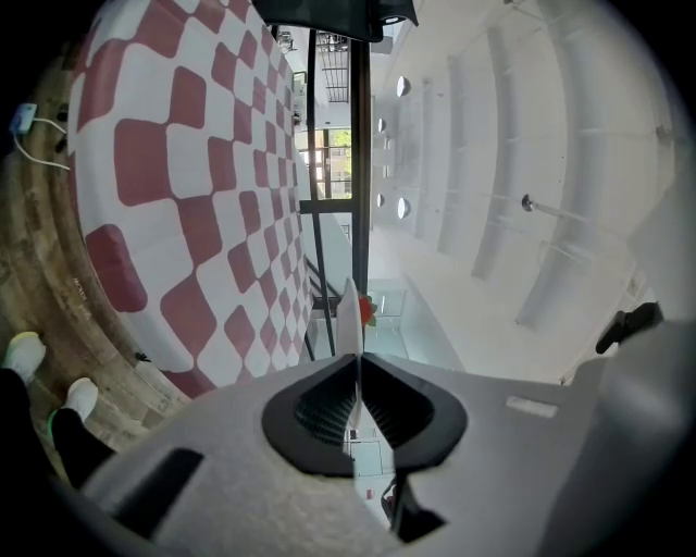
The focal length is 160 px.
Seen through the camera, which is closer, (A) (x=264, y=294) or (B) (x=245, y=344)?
(B) (x=245, y=344)

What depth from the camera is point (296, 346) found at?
1.934 ft

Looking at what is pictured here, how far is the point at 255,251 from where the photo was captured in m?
0.340

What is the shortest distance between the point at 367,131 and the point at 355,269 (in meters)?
0.673

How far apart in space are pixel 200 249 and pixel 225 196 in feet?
0.359

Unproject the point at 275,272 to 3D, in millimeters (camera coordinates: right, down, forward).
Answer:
(-212, -15, 448)

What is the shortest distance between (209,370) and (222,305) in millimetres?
106

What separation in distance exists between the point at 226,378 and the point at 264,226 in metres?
0.343

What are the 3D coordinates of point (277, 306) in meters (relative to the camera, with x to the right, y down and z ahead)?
(-0.210, 0.084, 0.455)

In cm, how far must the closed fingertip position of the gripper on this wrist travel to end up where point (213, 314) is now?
24.1

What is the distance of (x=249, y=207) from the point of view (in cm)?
30.5

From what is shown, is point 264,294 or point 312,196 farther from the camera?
point 312,196

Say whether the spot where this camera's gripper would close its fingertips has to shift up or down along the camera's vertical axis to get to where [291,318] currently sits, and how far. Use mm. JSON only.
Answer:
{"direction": "down", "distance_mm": 94}

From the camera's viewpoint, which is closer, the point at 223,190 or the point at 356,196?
the point at 223,190

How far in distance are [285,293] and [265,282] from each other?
0.134 metres

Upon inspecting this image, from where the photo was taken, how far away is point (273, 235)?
1.418 ft

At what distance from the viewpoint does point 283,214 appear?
49.4 cm

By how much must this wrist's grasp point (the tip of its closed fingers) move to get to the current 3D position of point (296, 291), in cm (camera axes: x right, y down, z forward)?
(-21.8, 0.0, 51.9)

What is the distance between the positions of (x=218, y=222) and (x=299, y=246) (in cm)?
46.4

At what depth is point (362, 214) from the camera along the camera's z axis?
751 mm

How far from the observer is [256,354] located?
0.318 meters

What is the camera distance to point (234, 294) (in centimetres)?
26.5

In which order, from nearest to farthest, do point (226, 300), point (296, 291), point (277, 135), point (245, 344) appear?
1. point (226, 300)
2. point (245, 344)
3. point (277, 135)
4. point (296, 291)

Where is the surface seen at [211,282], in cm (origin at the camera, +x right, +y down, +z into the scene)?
(-21.2, 0.7, 20.9)

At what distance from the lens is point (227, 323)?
0.240 m

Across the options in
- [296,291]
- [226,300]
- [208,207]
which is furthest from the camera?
[296,291]
